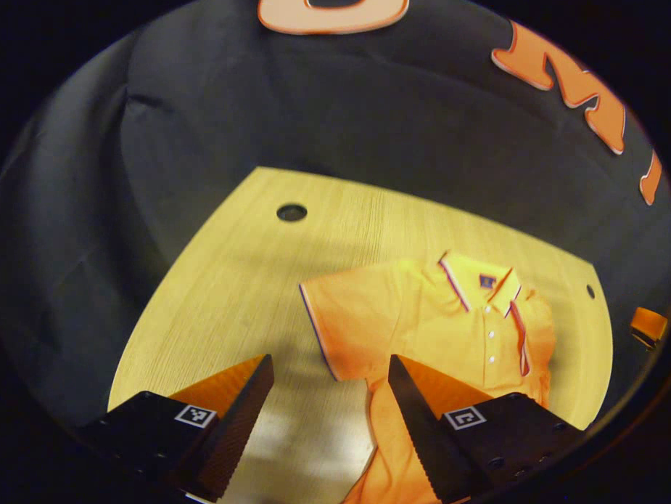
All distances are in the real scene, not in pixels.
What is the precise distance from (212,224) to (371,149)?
316mm

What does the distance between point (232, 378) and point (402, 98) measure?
1.430 ft

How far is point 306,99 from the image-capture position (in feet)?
1.03

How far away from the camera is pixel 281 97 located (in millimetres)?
315

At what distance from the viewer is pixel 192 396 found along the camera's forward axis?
2.95 inches

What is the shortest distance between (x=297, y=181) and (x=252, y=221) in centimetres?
15.5

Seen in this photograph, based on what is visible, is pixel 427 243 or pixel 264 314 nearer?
pixel 264 314

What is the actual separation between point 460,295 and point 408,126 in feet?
1.06

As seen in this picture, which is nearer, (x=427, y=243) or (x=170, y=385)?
(x=170, y=385)

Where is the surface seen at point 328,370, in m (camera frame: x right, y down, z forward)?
(-0.006, 0.140, 0.214)

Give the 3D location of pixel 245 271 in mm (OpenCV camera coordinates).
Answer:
(-117, 29, 286)

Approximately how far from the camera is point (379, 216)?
1.383ft

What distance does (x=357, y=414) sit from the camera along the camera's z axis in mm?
178

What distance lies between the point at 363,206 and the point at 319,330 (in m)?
0.28

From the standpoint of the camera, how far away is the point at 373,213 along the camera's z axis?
0.43 meters

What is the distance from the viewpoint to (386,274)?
0.32 meters

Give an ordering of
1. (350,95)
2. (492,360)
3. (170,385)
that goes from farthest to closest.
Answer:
(350,95) > (492,360) > (170,385)

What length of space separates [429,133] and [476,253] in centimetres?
25.9

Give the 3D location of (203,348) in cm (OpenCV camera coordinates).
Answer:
(-14.5, 11.9, 20.5)

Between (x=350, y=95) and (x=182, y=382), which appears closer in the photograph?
(x=182, y=382)

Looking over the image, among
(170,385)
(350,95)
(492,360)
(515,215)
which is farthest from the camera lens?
(515,215)

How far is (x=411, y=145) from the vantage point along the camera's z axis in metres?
0.36

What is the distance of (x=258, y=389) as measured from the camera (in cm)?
10.5
